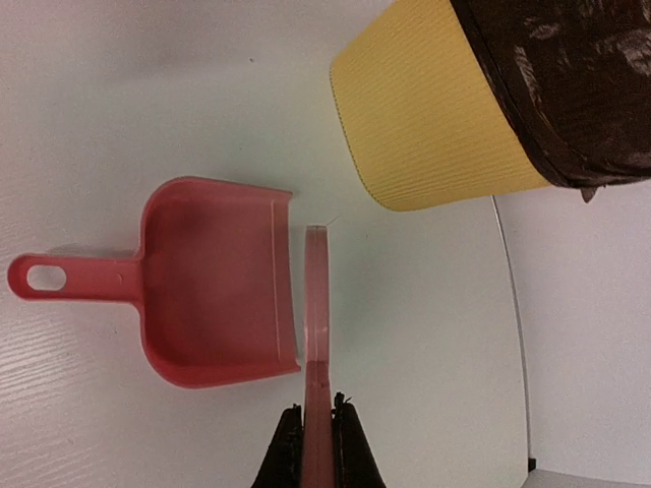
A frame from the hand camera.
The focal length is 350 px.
flat pink brush (x, y) - column 316, row 306
the surface at column 396, row 181 distance to camera - 314 mm
the surface at column 525, row 68 or the surface at column 440, row 16 farther away - The surface at column 440, row 16
the yellow bin @ column 437, row 113 observed depth - 242 mm
proximity winner the pink dustpan @ column 211, row 295 vs the surface at column 337, row 100 - The pink dustpan @ column 211, row 295
